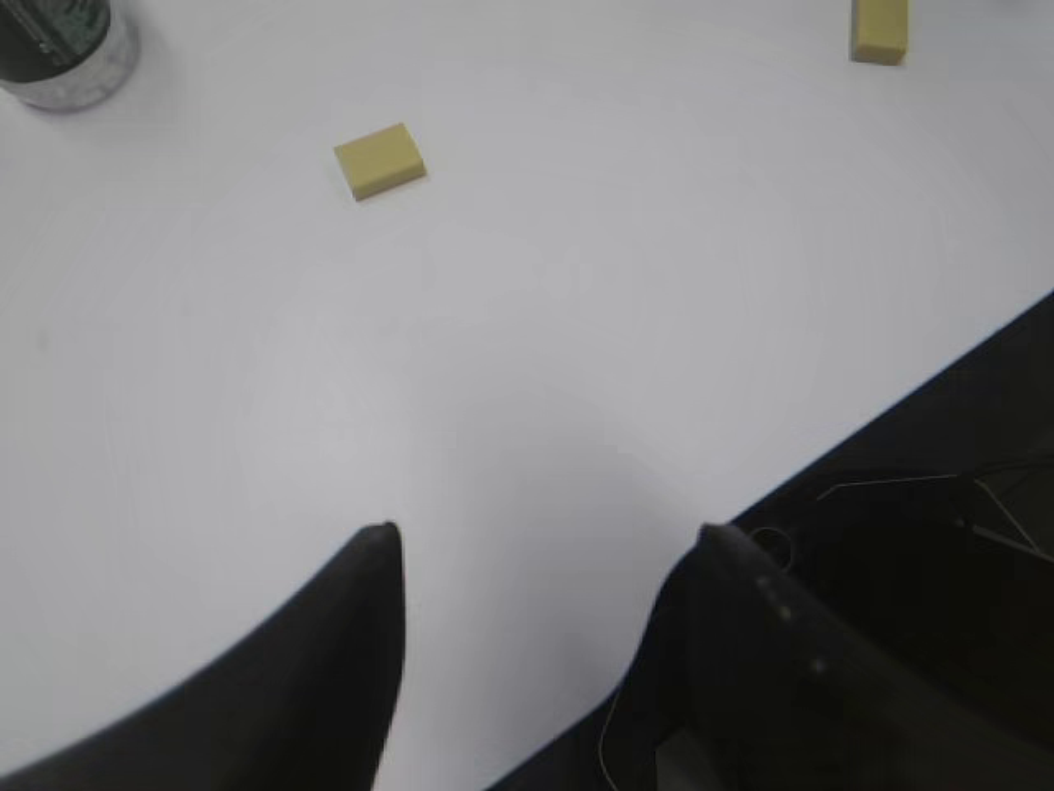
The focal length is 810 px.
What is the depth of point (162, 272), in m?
0.333
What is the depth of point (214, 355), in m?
0.322
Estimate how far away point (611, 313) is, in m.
0.327
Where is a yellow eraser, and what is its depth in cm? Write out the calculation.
Pixel: (382, 160)
Opposite edges: (344, 175), (416, 147)
Size in the image = √((416 - 344)² + (175 - 147)²) = 77 px
Real size ≈ 3.2 cm
Depth = focal length · real size / size in the image = 810 · 3.2 / 77 = 33.7 cm
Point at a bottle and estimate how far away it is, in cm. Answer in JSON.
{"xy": [68, 50], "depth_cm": 32.3}
